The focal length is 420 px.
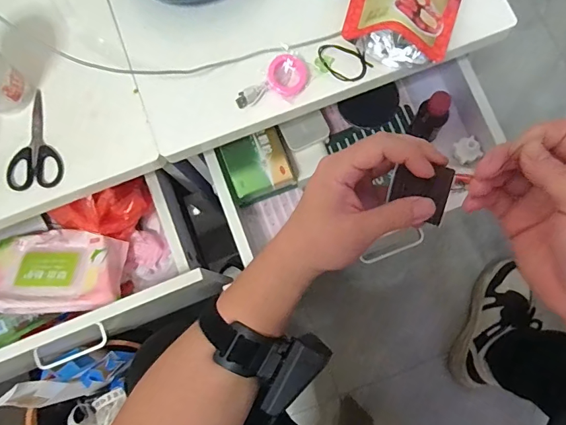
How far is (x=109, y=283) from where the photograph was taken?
1.899 ft

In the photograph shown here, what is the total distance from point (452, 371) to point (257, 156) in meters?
0.608

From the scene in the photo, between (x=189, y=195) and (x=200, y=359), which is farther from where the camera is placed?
(x=189, y=195)

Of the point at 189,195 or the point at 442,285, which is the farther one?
the point at 442,285

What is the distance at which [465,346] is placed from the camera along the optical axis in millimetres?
808

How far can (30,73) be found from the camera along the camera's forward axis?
607 mm

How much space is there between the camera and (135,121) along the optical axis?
0.542 m

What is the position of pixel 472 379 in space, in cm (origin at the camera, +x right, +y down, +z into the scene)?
(38.7, 34.1, 79.3)

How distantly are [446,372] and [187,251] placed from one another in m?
0.598

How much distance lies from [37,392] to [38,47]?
1.553 feet

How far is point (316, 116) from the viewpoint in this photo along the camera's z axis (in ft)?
2.058

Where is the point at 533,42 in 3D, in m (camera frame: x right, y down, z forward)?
(0.610, -0.410, 0.983)

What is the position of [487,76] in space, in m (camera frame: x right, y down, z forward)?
(0.477, -0.316, 0.951)

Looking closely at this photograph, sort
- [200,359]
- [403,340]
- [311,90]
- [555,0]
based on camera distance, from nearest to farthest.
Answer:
[200,359], [311,90], [403,340], [555,0]

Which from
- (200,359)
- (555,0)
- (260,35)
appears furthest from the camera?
(555,0)

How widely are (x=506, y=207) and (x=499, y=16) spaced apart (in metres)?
0.335

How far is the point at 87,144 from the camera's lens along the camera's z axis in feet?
1.810

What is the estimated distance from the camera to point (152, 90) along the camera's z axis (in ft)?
1.787

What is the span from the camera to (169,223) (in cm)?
58.8

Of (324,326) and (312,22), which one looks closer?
(312,22)

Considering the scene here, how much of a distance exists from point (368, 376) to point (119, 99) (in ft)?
2.312

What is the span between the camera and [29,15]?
1.985 ft

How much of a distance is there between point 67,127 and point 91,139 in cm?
4.0
